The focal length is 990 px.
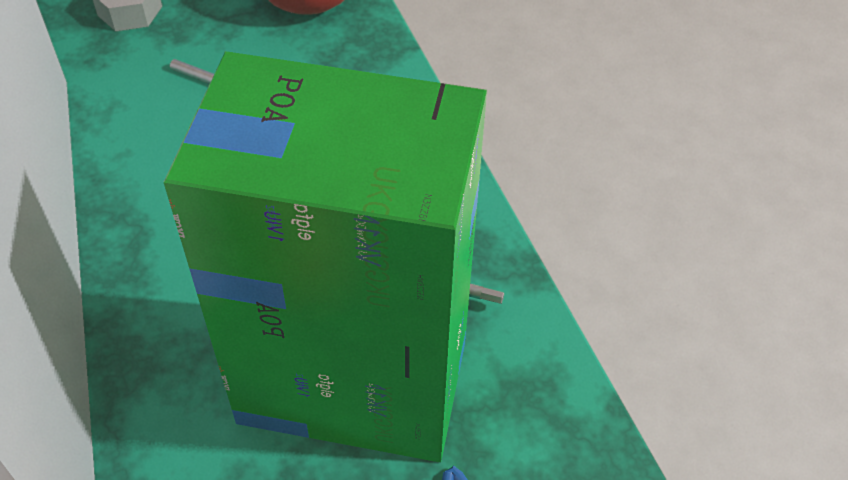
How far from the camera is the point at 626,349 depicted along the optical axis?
152.4 cm

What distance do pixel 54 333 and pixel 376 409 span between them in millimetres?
129

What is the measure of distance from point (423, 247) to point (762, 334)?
1.36 meters

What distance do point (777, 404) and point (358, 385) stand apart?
1.24 metres

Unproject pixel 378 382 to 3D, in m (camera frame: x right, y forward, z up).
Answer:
(-0.017, 0.367, -0.053)

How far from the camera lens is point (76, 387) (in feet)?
1.33

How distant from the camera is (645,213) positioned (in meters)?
1.69

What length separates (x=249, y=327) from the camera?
35.4 cm

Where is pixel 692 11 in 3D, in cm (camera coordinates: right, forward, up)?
(54.4, 200.9, 46.3)

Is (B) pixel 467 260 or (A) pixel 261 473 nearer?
(B) pixel 467 260

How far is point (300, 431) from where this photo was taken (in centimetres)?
41.4

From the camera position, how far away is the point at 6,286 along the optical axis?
32.9 cm

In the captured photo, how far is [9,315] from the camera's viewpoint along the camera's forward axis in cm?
32.5

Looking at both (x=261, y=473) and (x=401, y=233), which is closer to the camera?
(x=401, y=233)

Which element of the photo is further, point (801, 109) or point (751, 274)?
point (801, 109)

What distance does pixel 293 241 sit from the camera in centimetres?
30.6

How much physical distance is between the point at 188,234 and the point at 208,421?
13.4 cm
